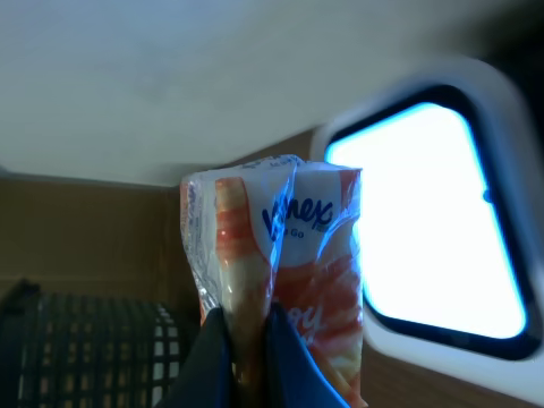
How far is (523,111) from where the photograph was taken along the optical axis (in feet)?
0.33

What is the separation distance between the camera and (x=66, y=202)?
0.79 meters

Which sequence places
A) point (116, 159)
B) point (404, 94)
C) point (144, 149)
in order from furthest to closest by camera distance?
point (116, 159), point (144, 149), point (404, 94)

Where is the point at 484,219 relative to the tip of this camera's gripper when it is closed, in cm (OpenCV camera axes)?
(7.0, -3.0, 1.7)

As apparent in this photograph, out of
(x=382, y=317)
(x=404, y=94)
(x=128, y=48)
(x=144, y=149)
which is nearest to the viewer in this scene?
(x=404, y=94)

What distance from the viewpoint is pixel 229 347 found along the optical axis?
0.265 feet

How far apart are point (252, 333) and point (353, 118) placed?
3.64 inches

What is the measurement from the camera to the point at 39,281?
2.453 ft

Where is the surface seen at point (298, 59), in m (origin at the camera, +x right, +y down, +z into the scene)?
(0.015, -0.084, 0.215)

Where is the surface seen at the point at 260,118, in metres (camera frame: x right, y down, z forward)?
(-0.011, -0.076, 0.327)

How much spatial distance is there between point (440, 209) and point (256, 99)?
0.616ft

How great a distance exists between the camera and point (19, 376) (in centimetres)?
39.8

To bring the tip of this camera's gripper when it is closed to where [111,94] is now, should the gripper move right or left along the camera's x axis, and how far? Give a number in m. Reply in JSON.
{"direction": "left", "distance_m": 0.117}

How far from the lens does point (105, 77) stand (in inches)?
9.68

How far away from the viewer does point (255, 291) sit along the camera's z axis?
0.08 metres

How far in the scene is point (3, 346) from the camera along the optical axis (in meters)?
0.39

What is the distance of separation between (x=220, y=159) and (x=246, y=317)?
45.2 cm

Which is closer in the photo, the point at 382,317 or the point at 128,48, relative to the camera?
the point at 382,317

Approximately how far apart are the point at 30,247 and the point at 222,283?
0.84 meters

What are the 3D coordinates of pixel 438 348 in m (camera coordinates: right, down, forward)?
(0.059, 0.052, 0.137)

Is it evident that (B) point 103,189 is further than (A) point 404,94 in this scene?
Yes

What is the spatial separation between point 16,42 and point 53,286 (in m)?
0.70

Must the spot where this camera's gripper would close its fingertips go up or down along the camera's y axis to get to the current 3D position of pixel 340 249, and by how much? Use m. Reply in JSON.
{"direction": "up", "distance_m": 0.022}

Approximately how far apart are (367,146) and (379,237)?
37mm

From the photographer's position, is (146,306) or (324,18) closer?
(324,18)

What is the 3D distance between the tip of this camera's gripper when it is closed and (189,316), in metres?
0.53

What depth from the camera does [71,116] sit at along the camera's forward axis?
1.115 ft
